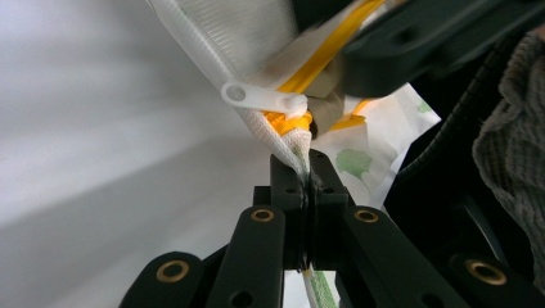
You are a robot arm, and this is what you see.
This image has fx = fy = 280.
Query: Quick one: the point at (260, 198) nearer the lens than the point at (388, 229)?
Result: No
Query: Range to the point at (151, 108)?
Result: The point at (151, 108) sits about 5.1 in away.
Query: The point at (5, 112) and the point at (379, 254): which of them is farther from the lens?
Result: My answer is the point at (5, 112).
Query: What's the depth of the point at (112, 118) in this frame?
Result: It's roughly 4.6 in from the lens.
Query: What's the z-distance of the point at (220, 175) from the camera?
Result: I'd say 5.6 in.
